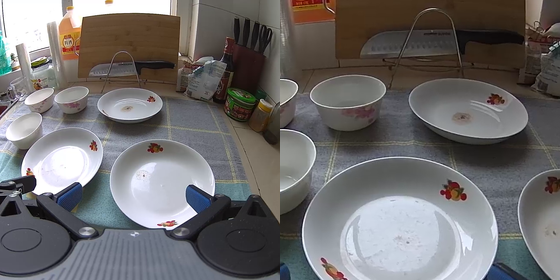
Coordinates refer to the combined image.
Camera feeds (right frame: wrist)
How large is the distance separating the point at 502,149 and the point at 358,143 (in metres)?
0.20

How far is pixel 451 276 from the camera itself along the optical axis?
248mm

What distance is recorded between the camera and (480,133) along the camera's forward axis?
0.44m

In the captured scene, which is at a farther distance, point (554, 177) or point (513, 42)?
point (513, 42)

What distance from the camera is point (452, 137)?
40.0cm

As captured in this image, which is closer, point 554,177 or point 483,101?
point 554,177

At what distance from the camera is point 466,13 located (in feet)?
1.72

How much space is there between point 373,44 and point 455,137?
24.3cm

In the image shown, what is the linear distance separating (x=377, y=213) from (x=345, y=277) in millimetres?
83

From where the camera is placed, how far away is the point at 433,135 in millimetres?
433

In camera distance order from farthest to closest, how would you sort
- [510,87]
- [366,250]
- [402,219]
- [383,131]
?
1. [510,87]
2. [383,131]
3. [402,219]
4. [366,250]

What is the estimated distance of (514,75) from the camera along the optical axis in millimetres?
652

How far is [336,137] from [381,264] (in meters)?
0.21

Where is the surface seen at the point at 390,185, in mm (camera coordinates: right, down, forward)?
(-33, 50, 329)

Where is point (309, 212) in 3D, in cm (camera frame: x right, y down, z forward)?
(-10.3, 6.6, 26.7)

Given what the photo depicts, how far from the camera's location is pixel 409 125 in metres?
0.45

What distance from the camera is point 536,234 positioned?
0.29 meters

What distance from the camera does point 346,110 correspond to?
0.39 metres

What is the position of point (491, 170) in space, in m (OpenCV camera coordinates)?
(0.092, 0.037, 0.381)

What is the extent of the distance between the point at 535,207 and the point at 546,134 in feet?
0.61

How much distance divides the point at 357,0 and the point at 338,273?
1.499 ft

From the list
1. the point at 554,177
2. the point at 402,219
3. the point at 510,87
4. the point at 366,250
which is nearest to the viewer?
the point at 366,250
